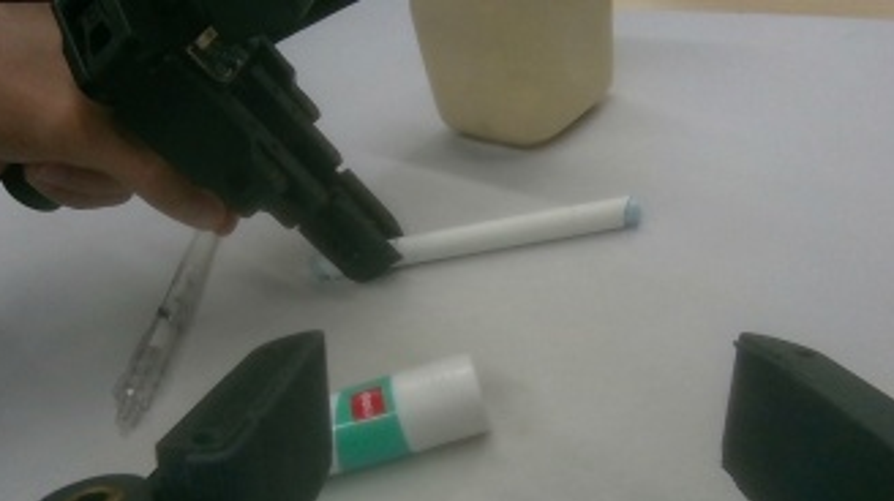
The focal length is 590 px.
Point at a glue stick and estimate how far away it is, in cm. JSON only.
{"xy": [415, 409], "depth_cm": 17.7}
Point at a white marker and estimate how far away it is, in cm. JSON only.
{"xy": [611, 213], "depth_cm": 25.2}
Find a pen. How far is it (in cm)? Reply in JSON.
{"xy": [134, 388], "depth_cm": 23.5}
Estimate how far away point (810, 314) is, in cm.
20.0
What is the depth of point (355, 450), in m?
0.178
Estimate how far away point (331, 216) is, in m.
0.238
